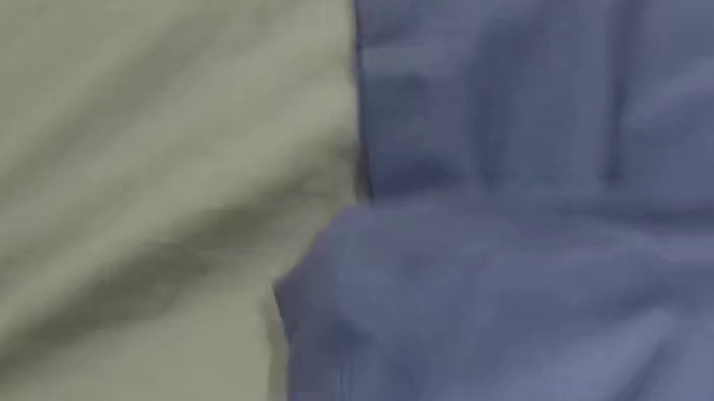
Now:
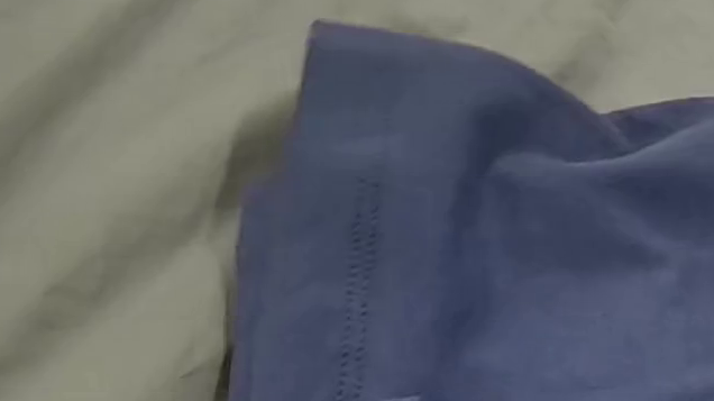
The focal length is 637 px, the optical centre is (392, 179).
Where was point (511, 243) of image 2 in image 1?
[480, 109]
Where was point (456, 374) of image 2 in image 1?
[437, 177]
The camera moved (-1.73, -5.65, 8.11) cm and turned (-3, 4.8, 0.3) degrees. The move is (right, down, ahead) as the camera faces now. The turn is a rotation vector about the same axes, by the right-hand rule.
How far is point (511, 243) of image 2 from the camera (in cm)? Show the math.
Match in image 1: (480, 109)
Lens distortion: small
With the camera's turn undone = (480, 109) rotated by (3, -4.8, -0.3) degrees = (426, 75)
Parallax in y = 75 - 243 = -168 px
Pixels from centre = 75 - 179 = -104 px
Depth = (focal length * move down - pixels from centre * move ahead) / parallax = (637 * (-5.65) - (-104) * 8.11) / (-168) = (-3599.05 - (-843.44)) / (-168) = -2755.61 / (-168) = 16.4 cm
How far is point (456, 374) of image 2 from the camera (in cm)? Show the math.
Match in image 1: (437, 177)
Lens distortion: small
With the camera's turn undone = (437, 177) rotated by (3, -4.8, -0.3) degrees = (383, 144)
Parallax in y = 144 - 374 = -230 px
Pixels from centre = 144 - 179 = -35 px
Depth = (focal length * move down - pixels from centre * move ahead) / parallax = (637 * (-5.65) - (-35) * 8.11) / (-230) = (-3599.05 - (-283.85)) / (-230) = -3315.2 / (-230) = 14.4 cm
